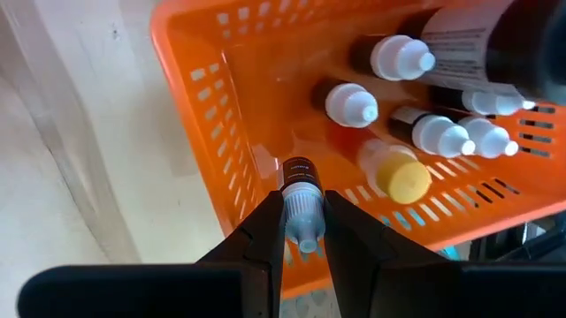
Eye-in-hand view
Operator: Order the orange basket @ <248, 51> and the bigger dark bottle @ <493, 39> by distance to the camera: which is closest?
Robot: the bigger dark bottle
